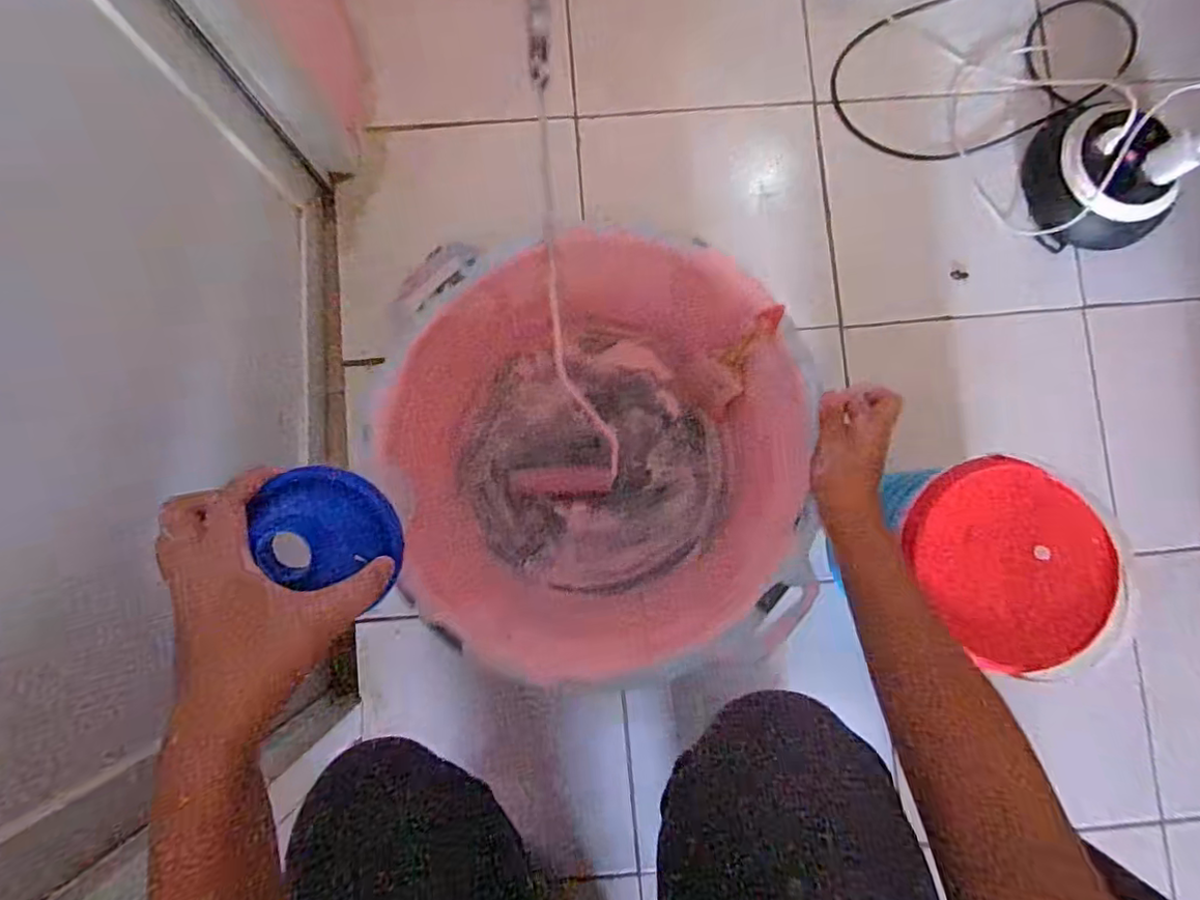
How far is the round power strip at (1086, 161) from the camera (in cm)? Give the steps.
Opposite edges: (1019, 179), (1179, 180)
Real size ≈ 18.8 cm
Size in pixels = √((1179 - 1019)² + (180 - 179)²) = 160 px
Focal length ≈ 600 px
Depth = focal length · real size / size in pixels = 600 · 18.8 / 160 = 70.5 cm
